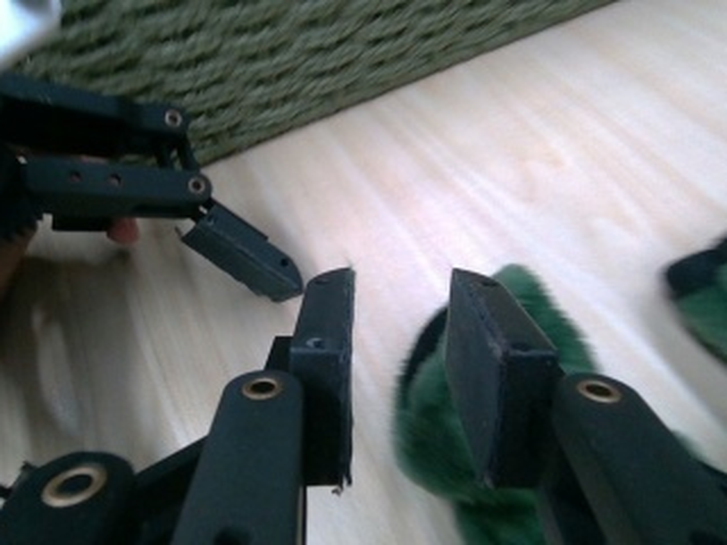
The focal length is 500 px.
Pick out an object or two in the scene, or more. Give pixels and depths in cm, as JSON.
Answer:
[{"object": "green sock", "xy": [439, 443], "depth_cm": 14.3}]

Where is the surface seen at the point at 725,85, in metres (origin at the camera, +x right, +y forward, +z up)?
(0.157, 0.216, 0.081)

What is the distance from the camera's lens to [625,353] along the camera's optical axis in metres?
0.159

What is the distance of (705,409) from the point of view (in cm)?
14.8

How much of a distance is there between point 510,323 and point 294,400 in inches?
1.44

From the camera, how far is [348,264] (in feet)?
0.618

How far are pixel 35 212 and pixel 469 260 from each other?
0.456 feet

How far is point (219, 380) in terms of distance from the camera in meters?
0.170

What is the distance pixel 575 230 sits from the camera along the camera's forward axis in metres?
0.185

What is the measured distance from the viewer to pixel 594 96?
221 millimetres

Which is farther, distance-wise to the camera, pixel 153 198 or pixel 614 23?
pixel 614 23

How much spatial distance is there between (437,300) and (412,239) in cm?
2.8

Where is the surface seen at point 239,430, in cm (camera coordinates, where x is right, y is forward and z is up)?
(-1.5, 6.0, -1.9)

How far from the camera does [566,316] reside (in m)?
0.167

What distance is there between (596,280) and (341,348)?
132mm

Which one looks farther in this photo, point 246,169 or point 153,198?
point 246,169

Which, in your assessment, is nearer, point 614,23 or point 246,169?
point 246,169

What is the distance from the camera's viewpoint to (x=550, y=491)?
72 mm
